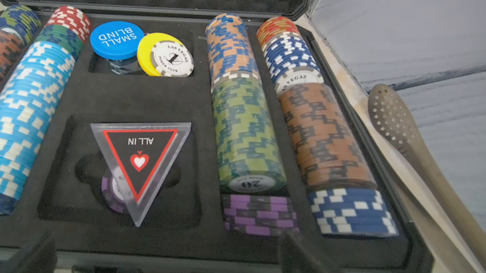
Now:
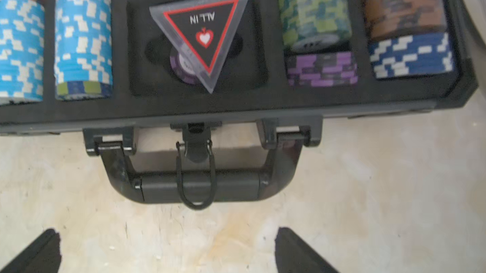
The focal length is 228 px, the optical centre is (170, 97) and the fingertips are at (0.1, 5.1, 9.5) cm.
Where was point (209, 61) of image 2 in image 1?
[140, 188]
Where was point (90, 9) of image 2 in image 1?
[24, 114]
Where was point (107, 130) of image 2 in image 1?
out of view
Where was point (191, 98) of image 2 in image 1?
[110, 230]
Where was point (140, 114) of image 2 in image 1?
[37, 245]
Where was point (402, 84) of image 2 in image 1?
[352, 246]
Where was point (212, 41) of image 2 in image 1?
[146, 165]
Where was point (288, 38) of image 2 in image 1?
[223, 173]
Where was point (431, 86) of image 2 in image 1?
[383, 253]
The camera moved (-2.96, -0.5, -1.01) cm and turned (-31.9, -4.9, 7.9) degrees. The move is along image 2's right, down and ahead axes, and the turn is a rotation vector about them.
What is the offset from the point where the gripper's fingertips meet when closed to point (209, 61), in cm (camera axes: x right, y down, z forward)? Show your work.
In image 1: (140, 188)
Lens distortion: small
Without the rotation = (140, 188) rotated by (31.9, 4.9, -7.9) degrees = (165, 58)
Shift in x = 165 − 209 = -44 px
Pixels from centre = 165 − 170 = -5 px
Depth = (focal length × move right − pixels from centre × move ahead) / shift = (228 × (-2.96) − (-5) × (-1.01)) / (-44) = (-674.88 − 5.05) / (-44) = -679.93 / (-44) = 15.5 cm
Right of the camera ≈ 2.7 cm
Down from the camera ≈ -2.3 cm
Offset = (right, down, depth) − fingertips = (2.7, -2.3, 15.5) − (0.1, 5.1, 9.5) = (2.6, -7.4, 6.0) cm
Between the fingers? no
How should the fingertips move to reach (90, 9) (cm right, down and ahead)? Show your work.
In image 1: (24, 114)
Lens distortion: small
Without the rotation = (24, 114) rotated by (31.9, 4.9, -7.9) degrees = (33, 2)
Shift in x = 33 − 90 = -57 px
Pixels from centre = 33 − 170 = -137 px
Depth = (focal length × move right − pixels from centre × move ahead) / shift = (228 × (-2.96) − (-137) × (-1.01)) / (-57) = (-674.88 − 138.37) / (-57) = -813.25 / (-57) = 14.3 cm
Right of the camera ≈ -5.1 cm
Down from the camera ≈ -5.2 cm
Offset = (right, down, depth) − fingertips = (-5.1, -5.2, 14.3) − (0.1, 5.1, 9.5) = (-5.2, -10.3, 4.8) cm
Between the fingers? no
